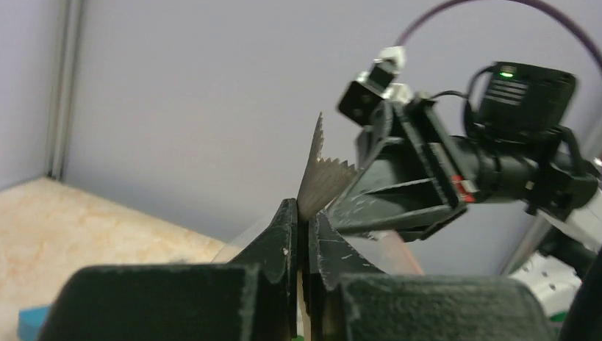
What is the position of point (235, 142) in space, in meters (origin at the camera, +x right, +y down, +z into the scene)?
(-0.139, -0.060, 0.676)

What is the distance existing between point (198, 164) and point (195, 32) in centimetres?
27.1

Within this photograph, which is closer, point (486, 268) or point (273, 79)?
point (273, 79)

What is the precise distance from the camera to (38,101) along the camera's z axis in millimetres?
628

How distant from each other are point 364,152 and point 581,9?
1.898 feet

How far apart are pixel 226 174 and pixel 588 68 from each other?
0.725 metres

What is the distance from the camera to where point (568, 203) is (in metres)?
0.275

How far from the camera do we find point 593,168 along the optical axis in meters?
0.304

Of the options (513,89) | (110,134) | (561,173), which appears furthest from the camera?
(110,134)

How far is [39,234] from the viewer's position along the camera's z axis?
0.519m

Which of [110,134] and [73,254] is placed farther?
[110,134]

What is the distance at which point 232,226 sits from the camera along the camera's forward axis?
0.730 meters

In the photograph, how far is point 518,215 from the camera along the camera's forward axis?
67.1cm

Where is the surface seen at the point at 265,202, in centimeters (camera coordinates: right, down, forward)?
(-7.8, 7.1, 70.7)

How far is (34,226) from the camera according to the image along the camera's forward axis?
0.532 metres

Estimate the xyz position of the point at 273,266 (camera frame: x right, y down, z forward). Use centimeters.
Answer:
(-0.7, 2.3, 7.5)

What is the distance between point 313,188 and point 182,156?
635mm

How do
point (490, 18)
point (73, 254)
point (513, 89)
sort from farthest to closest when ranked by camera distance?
point (490, 18) → point (73, 254) → point (513, 89)

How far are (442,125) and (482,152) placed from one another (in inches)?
1.96

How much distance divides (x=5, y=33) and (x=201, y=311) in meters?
0.732

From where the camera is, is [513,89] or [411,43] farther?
[411,43]

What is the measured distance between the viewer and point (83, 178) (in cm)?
72.9

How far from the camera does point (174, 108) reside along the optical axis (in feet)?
2.186
